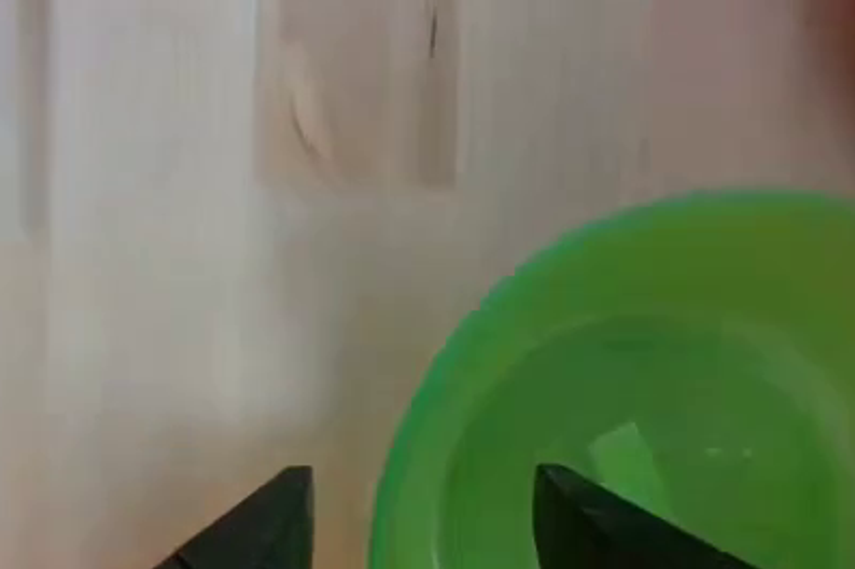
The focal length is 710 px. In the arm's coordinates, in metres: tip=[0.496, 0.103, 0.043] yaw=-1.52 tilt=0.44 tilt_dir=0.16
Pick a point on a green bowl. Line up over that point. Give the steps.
Green bowl: pixel (757, 352)
Spot straight below the gripper: (431, 490)
Gap right in the image ~ 0.067 m
Gap up in the image ~ 0.028 m
Image right, in the arm's axes = (cos(yaw), sin(yaw)) = (cos(-1.52), sin(-1.52)) = (0.051, -0.999)
Image up, in the arm's axes = (-sin(yaw), cos(yaw)) = (0.999, 0.051)
Move = gap right * image right + gap up * image up = 0.067 * (0.051, -0.999) + 0.028 * (0.999, 0.051) = (0.031, -0.066) m
Goal = tip + move = (0.496, 0.103) + (0.031, -0.066) = (0.527, 0.037) m
Length of the move = sqrt(0.031**2 + (-0.066)**2) = 0.073 m
Lined up already (within 0.02 m)? 0.073 >= 0.02, so no
